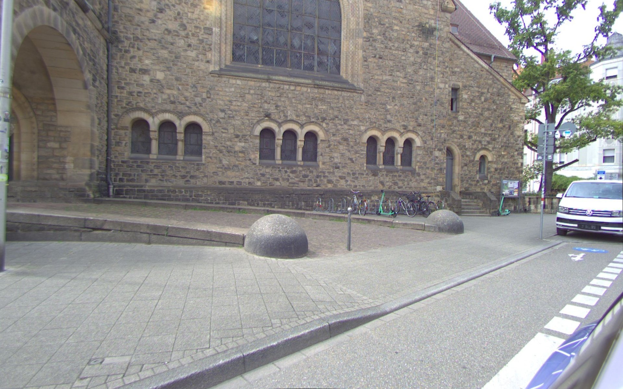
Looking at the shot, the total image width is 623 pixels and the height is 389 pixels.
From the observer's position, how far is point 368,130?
52.3 ft

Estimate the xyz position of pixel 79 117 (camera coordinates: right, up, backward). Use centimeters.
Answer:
(-783, 243, -1108)

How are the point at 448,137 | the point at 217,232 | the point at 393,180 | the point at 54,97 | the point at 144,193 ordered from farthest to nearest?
the point at 448,137 → the point at 393,180 → the point at 144,193 → the point at 54,97 → the point at 217,232

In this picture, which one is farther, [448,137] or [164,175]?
[448,137]

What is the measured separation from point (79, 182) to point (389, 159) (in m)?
13.4

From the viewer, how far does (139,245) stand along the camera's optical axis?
631 cm

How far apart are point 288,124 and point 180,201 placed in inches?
226

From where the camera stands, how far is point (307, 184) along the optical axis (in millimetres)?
15071

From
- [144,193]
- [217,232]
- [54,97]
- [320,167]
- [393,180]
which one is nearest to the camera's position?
[217,232]

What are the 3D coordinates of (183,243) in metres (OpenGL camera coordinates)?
(-2.54, -1.04, -6.60)

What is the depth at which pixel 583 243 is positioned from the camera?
931 cm

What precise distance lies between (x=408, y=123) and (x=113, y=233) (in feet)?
46.5

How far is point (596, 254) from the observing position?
25.5ft

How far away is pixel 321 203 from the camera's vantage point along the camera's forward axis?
1404cm

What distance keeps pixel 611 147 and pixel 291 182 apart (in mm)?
49056

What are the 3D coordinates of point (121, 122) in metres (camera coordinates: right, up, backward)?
(-7.45, 2.66, -12.95)

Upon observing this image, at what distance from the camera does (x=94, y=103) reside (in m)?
11.4

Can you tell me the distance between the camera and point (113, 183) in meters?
12.8

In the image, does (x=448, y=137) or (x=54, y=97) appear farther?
(x=448, y=137)

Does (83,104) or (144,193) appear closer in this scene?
(83,104)

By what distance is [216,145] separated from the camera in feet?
45.8

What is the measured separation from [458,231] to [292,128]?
837 centimetres

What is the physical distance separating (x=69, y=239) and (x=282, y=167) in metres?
9.30
